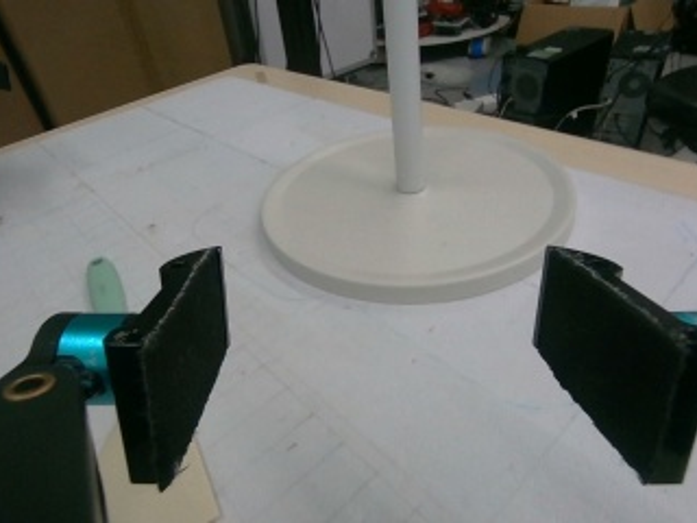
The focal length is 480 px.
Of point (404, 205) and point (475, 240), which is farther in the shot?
point (404, 205)

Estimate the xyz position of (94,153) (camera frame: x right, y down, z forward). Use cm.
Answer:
(-26.4, -11.2, 48.2)

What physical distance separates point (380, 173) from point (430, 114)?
149 millimetres

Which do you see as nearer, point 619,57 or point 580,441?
point 580,441

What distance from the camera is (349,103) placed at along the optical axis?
0.52 metres

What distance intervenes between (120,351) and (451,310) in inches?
7.89

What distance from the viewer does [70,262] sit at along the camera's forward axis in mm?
322

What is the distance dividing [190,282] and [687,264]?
0.877ft

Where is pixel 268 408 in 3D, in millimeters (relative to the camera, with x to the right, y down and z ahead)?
(-35, 65, 209)

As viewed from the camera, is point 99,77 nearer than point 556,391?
No

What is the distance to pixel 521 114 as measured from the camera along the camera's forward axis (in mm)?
1612

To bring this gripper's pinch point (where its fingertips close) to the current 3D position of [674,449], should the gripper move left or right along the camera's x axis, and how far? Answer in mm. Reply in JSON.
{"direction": "right", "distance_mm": 43}

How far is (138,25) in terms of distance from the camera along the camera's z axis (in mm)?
1701

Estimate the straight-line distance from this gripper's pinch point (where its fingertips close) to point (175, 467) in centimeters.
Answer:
5.7

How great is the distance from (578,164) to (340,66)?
2.34 m

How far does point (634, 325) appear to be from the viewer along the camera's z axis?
0.247 ft

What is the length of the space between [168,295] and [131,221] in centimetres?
31.2

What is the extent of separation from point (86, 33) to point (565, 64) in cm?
160.4

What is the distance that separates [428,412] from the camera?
0.655 ft

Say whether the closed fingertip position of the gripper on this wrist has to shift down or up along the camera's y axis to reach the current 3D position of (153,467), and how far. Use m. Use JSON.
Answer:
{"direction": "down", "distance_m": 0.024}

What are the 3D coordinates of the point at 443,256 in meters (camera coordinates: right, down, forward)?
(0.052, -0.003, 0.263)

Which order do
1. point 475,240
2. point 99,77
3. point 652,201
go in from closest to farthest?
point 475,240 → point 652,201 → point 99,77

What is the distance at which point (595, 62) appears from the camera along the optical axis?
5.216 feet

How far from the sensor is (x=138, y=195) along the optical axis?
39.4cm

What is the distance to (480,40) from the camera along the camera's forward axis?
2804 millimetres

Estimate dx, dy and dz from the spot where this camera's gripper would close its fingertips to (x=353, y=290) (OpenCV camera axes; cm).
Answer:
(-0.2, 1.0, 14.6)

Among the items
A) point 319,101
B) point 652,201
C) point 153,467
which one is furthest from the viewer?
point 319,101
